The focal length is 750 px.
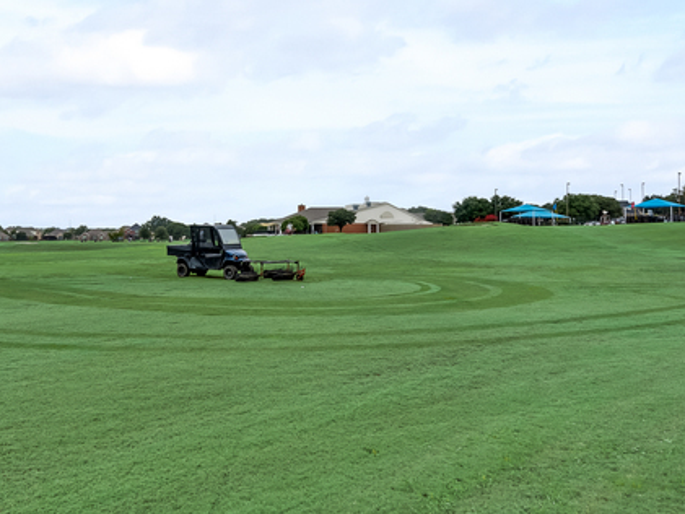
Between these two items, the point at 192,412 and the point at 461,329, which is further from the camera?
the point at 461,329

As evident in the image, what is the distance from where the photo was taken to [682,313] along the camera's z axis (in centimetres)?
1689

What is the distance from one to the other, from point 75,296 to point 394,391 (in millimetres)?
13418

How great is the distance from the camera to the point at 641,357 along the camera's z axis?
11.5 meters

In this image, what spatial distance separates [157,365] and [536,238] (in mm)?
44849

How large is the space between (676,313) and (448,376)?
29.1 ft

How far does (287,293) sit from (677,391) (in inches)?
507

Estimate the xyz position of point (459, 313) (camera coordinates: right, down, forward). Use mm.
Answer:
(2316, 1143, 16562)

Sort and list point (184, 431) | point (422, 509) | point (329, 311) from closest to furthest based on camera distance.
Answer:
point (422, 509), point (184, 431), point (329, 311)

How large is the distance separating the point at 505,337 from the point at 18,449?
8.81 metres

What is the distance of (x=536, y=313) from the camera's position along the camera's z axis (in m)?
16.6

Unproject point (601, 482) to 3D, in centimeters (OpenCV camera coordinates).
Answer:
(181, 162, 602)

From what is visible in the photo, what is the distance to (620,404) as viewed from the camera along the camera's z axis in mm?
8564

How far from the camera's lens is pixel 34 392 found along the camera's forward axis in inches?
334

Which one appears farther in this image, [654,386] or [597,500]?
[654,386]

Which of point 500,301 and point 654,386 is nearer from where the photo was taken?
point 654,386

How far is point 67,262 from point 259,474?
115ft

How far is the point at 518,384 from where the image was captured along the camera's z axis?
945cm

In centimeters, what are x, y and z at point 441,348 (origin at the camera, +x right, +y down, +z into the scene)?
(140, 137, 1196)

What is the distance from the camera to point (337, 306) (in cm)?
1778

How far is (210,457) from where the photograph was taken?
20.5ft

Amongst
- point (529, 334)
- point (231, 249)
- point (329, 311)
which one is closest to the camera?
point (529, 334)

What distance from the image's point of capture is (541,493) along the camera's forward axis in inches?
227
